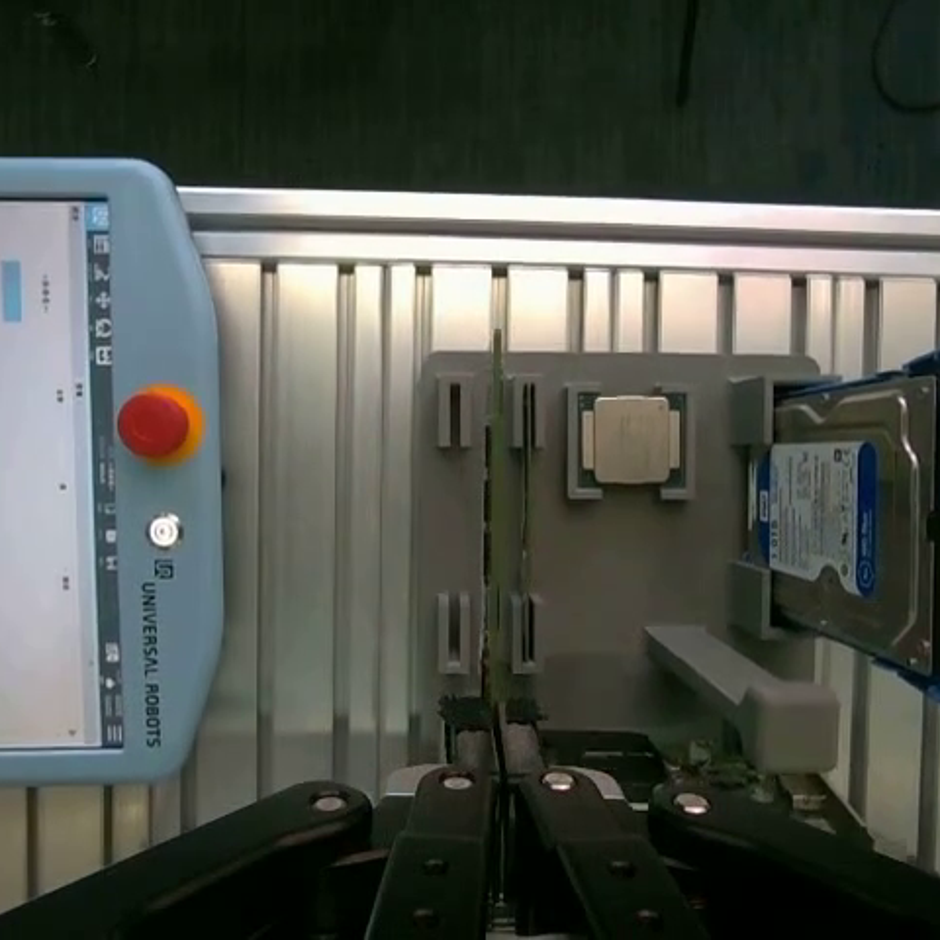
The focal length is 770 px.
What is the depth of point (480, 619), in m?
0.40
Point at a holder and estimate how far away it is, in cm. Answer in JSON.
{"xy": [619, 568], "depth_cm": 39.8}
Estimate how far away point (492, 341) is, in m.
0.40
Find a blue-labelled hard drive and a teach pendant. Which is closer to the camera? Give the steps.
Blue-labelled hard drive: at (831, 519), depth ≈ 31.2 cm
Teach pendant: at (12, 472), depth ≈ 36.4 cm
Comparison: 31.2 < 36.4
Closer: blue-labelled hard drive
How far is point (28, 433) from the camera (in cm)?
36.3
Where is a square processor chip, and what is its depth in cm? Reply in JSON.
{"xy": [635, 435], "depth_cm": 38.4}
